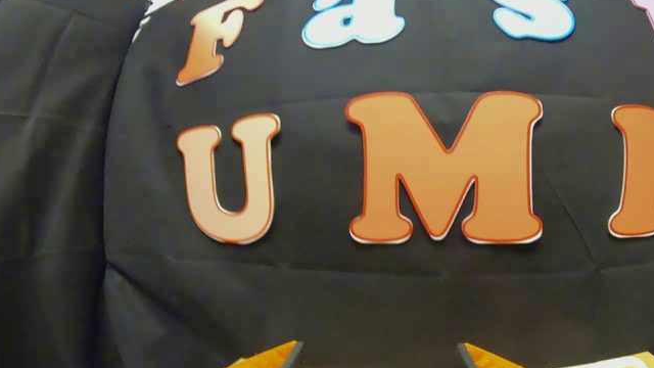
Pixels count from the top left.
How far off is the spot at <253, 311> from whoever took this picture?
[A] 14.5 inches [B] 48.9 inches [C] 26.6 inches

[C]

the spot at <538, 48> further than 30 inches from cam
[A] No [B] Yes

[A]

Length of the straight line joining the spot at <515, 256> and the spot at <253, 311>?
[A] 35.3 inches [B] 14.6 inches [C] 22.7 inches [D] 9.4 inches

[C]

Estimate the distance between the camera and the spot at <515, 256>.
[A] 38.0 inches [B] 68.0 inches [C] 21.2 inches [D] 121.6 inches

[C]

